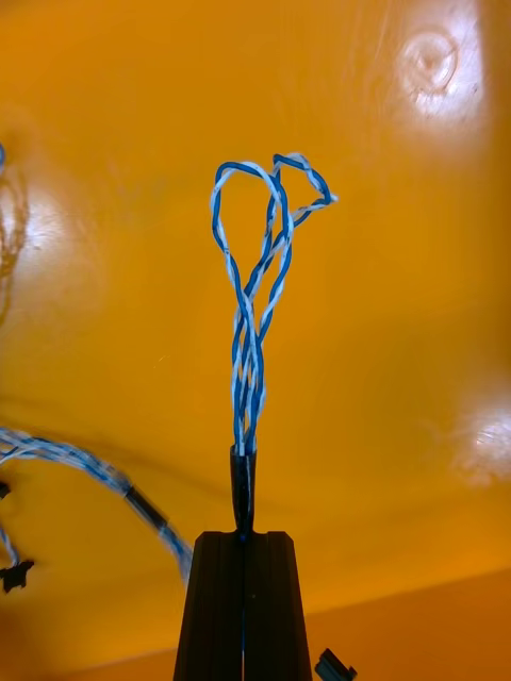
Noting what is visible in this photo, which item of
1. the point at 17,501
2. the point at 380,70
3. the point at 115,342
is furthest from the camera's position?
the point at 17,501

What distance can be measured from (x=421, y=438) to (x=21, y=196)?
173 mm

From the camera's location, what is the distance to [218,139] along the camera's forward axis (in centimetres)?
13.4

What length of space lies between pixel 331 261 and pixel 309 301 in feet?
0.053

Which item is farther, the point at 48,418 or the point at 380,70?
the point at 48,418

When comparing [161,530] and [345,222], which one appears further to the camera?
[161,530]

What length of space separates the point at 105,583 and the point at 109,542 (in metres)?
0.025

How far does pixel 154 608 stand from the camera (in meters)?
0.200

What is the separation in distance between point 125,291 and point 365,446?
0.367 ft

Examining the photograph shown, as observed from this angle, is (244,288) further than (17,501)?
No

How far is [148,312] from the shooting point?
0.499ft

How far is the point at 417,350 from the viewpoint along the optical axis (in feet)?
0.516

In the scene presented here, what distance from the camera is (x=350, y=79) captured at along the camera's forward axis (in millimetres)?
129

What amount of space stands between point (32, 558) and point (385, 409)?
171 mm

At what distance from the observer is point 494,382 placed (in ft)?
0.530

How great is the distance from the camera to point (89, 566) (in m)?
0.191

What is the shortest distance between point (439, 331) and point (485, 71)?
0.084 meters

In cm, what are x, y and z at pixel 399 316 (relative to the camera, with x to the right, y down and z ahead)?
(5.6, -0.9, 15.3)

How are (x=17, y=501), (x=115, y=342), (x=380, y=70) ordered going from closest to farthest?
1. (x=380, y=70)
2. (x=115, y=342)
3. (x=17, y=501)

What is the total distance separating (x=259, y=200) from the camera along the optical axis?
14.0cm

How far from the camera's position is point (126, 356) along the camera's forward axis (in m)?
0.157

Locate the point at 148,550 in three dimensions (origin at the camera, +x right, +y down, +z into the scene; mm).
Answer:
(-44, 95, 188)

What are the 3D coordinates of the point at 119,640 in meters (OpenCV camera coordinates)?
(-0.063, 0.150, 0.207)
